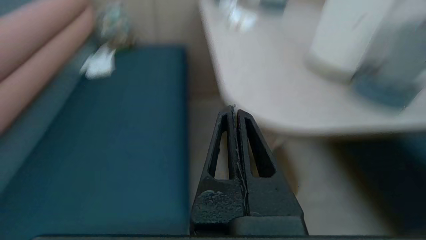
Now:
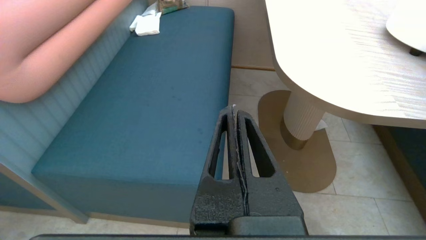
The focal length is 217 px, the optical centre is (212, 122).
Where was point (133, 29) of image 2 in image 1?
[84, 72]
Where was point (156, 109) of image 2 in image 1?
[115, 151]
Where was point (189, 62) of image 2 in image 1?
[145, 100]
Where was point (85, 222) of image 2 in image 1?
out of view
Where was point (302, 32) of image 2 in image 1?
[243, 66]
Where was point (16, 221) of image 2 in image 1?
out of view
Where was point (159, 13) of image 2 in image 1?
[109, 55]
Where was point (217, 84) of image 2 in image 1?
[175, 118]
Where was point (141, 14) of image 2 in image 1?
[91, 57]
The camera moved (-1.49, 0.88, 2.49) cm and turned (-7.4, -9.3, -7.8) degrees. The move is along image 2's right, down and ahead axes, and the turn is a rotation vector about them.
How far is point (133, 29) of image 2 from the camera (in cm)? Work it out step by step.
In image 1: (84, 72)
Lens distortion: small
With the camera's turn undone = (84, 72) rotated by (7.4, 9.3, 7.8) degrees = (133, 32)
Shift in y = 32 - 29 = 3 px, too small to triangulate
Estimated depth ≈ 109.1 cm
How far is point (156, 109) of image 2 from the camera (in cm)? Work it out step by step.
In image 1: (115, 151)
Lens distortion: small
With the camera's turn undone = (115, 151) rotated by (7.4, 9.3, 7.8) degrees = (154, 112)
Shift in y = 112 - 109 = 3 px, too small to triangulate
Estimated depth ≈ 71.0 cm
